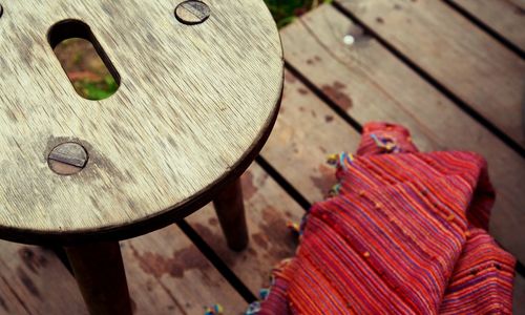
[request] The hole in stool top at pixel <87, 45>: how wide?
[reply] 4.1 centimeters
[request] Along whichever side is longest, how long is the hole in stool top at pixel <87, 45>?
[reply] 8.5 centimeters
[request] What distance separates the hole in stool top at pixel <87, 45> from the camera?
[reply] 94.4 centimeters
